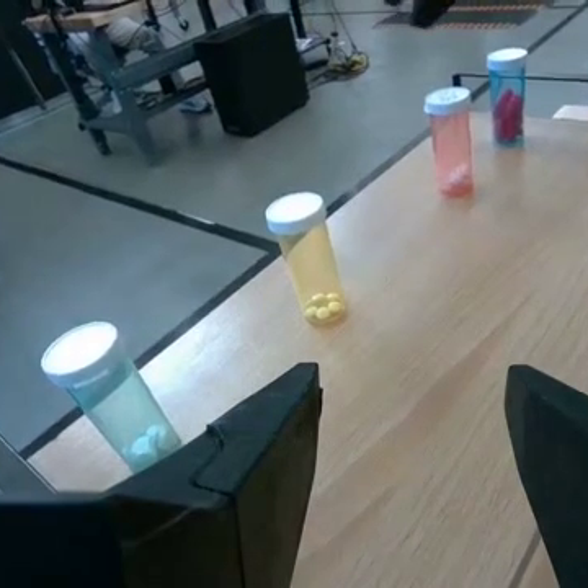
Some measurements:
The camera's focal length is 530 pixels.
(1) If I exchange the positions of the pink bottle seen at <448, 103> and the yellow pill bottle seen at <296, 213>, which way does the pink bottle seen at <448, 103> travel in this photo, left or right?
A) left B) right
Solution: A
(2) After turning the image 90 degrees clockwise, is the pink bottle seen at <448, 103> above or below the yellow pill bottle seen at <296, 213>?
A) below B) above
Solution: A
